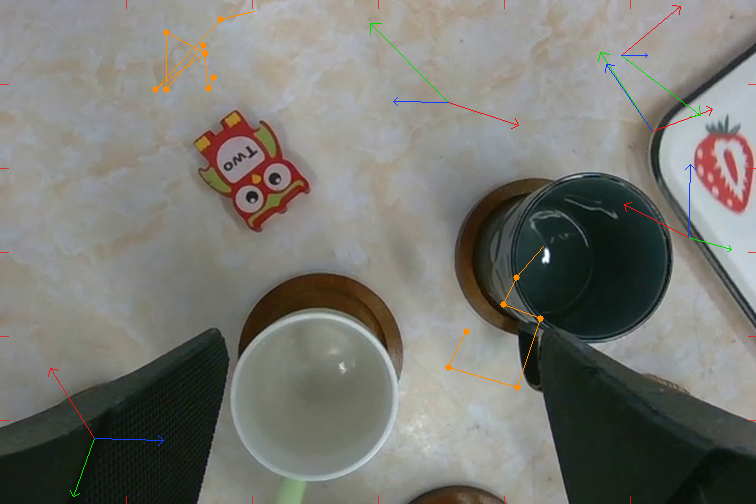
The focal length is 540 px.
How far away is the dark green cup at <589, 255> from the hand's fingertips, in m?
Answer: 0.266
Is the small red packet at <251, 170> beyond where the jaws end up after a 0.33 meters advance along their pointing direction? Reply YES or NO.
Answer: NO
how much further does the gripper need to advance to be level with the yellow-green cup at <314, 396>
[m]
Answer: 0.088
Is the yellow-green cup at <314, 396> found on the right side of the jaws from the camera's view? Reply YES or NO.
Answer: NO
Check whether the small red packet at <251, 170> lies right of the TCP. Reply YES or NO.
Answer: NO
